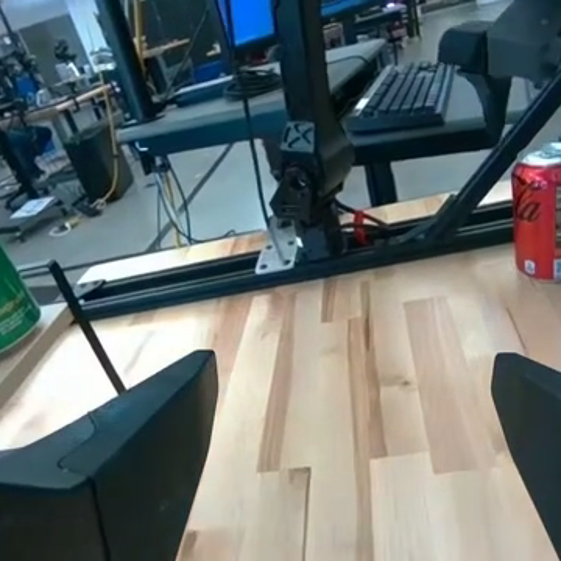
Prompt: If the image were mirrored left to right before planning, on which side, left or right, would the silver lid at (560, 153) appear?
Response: Left

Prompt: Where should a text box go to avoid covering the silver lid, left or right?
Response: Left

